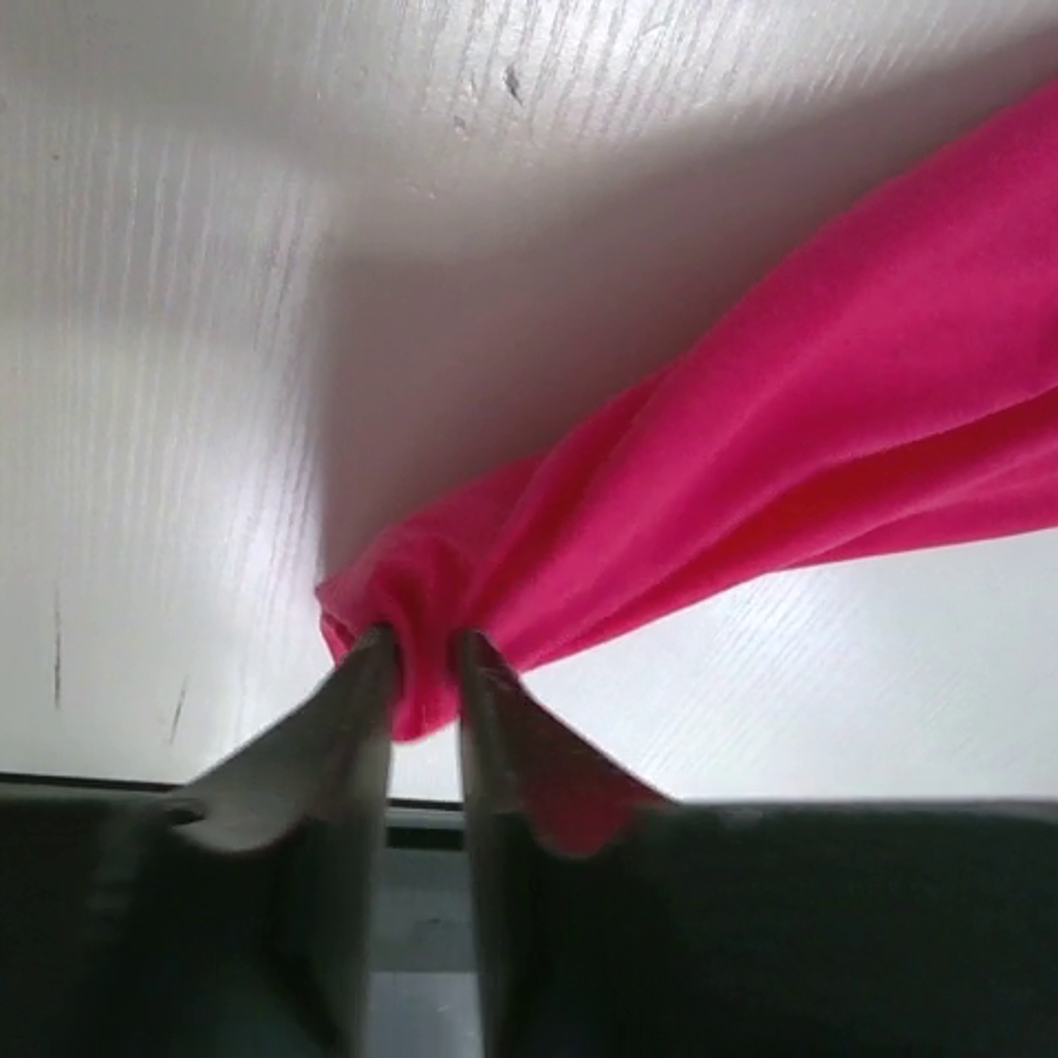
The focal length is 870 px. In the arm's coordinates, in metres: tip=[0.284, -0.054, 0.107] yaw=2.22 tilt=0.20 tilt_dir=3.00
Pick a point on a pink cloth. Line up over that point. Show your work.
Pink cloth: pixel (920, 384)
Where the gripper would land: (374, 366)
Offset right in the picture: about 0.126 m
Offset up in the picture: about 0.004 m
Picture right, in the arm's axes = (cos(yaw), sin(yaw)) = (cos(2.22), sin(2.22)) = (-0.605, 0.797)
Picture up, in the arm's axes = (-sin(yaw), cos(yaw)) = (-0.797, -0.605)
Move = offset right * picture right + offset up * picture up = 0.126 * (-0.605, 0.797) + 0.004 * (-0.797, -0.605) = (-0.079, 0.098) m
Target = tip + move = (0.284, -0.054) + (-0.079, 0.098) = (0.205, 0.044) m
Length of the move = sqrt((-0.079)^2 + 0.098^2) = 0.126 m
Lined up before the move (within 0.02 m)? 0.126 >= 0.02, so no
